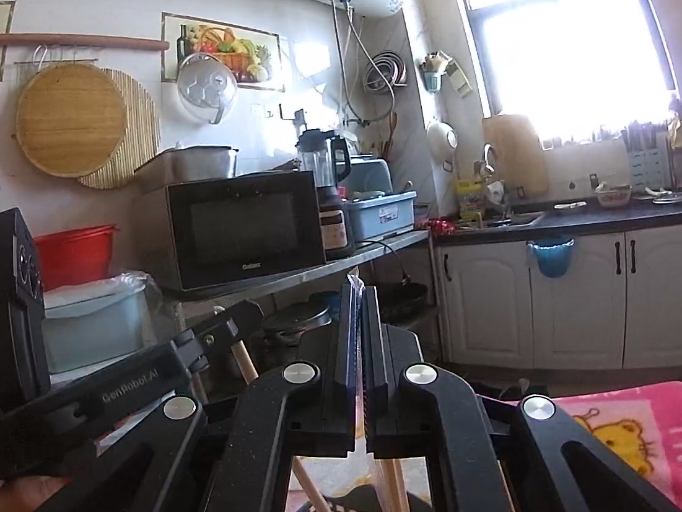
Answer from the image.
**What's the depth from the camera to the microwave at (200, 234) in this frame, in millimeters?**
859 mm

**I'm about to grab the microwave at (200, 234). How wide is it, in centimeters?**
25.3 cm

